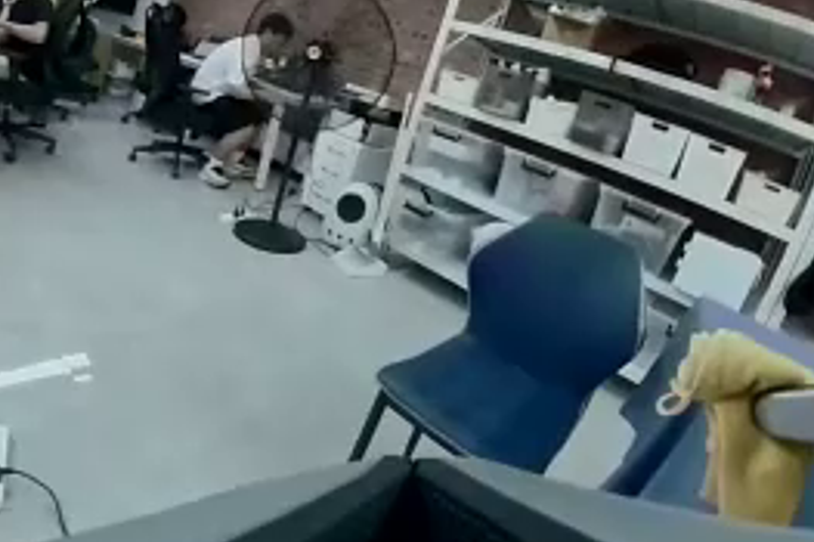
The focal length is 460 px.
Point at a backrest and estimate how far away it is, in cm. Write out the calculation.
Location: (555, 292)
Endpoints: (469, 270), (639, 327)
Size in pixels = √((639 - 469)² + (327 - 270)²) = 179 px
Actual size ≈ 44.8 cm
Depth = focal length × actual size / size in pixels = 460 × 44.8 / 179 = 115.1 cm
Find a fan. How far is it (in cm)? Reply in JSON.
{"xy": [342, 41], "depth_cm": 233.8}
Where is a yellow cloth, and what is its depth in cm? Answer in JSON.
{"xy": [756, 475], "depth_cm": 20.5}
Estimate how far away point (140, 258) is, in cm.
192.3
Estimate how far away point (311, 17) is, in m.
2.275
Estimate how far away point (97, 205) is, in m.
2.230
